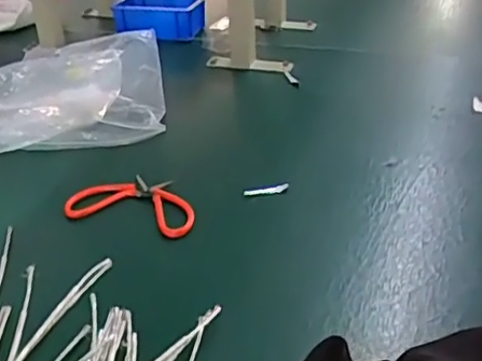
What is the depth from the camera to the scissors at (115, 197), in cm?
63.4
